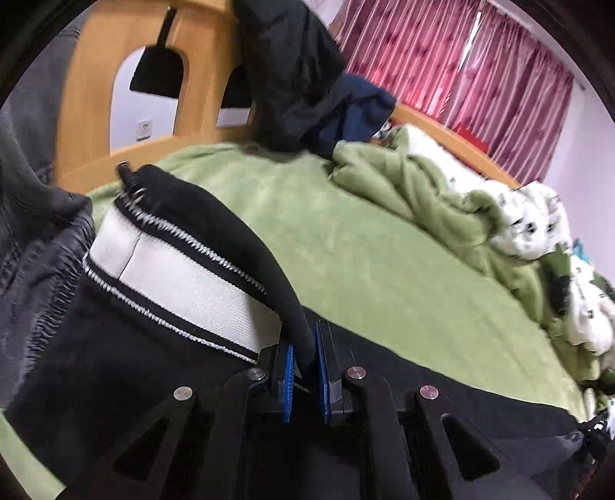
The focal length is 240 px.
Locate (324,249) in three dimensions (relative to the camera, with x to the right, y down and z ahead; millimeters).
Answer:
(27, -23, 311)

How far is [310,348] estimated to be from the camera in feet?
0.332

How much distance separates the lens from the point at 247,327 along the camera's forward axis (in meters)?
0.137

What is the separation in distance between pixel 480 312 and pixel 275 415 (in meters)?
0.415

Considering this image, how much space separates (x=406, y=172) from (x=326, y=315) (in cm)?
39.7

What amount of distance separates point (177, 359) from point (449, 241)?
525 millimetres

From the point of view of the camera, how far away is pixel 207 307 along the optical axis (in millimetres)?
135

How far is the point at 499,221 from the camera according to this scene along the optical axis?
0.397 meters

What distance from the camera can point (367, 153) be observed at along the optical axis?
49.3 cm

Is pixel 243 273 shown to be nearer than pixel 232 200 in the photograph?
Yes

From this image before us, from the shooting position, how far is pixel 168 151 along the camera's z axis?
327mm

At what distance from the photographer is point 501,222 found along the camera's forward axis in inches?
15.58

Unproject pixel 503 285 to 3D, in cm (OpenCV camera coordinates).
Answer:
(49.7, 4.7, 43.3)

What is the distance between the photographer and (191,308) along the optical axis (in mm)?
134

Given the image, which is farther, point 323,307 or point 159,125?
point 159,125

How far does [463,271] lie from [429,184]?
200 mm
